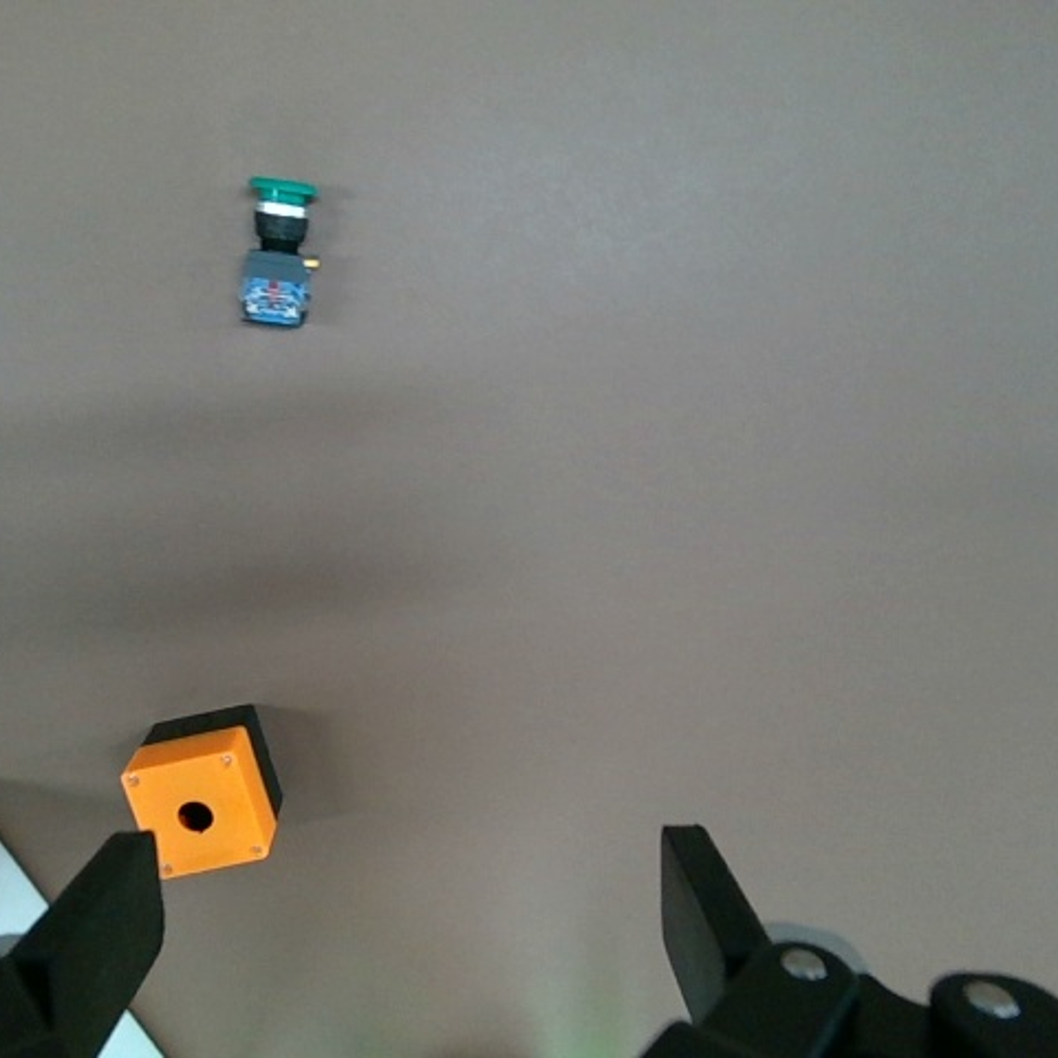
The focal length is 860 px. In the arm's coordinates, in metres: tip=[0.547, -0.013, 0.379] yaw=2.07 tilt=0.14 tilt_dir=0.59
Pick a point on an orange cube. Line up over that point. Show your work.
Orange cube: pixel (201, 792)
Going straight down, the gripper lands at: (436, 474)
Error right in the picture ≈ -0.145 m
Error up in the picture ≈ -0.182 m
Picture right, in the arm's axes = (cos(yaw), sin(yaw)) = (cos(2.07), sin(2.07)) = (-0.479, 0.878)
Picture up, in the arm's axes = (-sin(yaw), cos(yaw)) = (-0.878, -0.479)
Move = error right × picture right + error up × picture up = -0.145 × (-0.479, 0.878) + (-0.182) × (-0.878, -0.479) = (0.229, -0.040) m
Target = tip + move = (0.547, -0.013) + (0.229, -0.040) = (0.776, -0.053) m
Length of the move = √(0.229² + (-0.040)²) = 0.232 m
Lined up to begin with (within 0.02 m)? 0.232 ≥ 0.02, so no
